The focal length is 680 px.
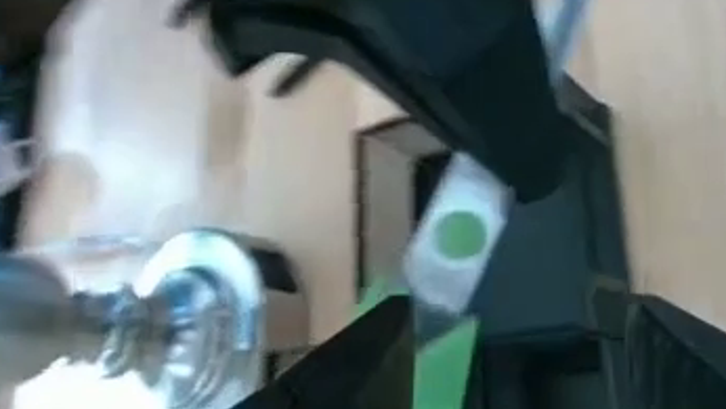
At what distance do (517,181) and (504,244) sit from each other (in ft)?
0.55

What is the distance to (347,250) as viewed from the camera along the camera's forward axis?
370mm

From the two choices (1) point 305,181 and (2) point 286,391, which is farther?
(1) point 305,181

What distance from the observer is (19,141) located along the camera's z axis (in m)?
0.62

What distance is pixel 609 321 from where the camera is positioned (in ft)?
0.80

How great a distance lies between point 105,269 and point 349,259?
0.766 ft

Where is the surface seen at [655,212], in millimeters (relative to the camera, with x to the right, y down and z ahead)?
(120, 3, 265)

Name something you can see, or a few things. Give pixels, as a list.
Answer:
- handle (439, 401)

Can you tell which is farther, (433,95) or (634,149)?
(634,149)

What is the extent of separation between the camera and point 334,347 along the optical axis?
0.284 ft

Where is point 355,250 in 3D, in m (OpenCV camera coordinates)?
(-0.003, 0.025, 0.365)

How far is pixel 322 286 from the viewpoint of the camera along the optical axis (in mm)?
374

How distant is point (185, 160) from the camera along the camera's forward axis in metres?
0.49

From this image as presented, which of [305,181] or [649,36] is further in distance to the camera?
[305,181]

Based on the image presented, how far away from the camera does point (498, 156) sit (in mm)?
139

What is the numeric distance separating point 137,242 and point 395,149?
0.748 ft

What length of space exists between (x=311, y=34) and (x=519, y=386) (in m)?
0.18

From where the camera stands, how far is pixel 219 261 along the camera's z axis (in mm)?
381
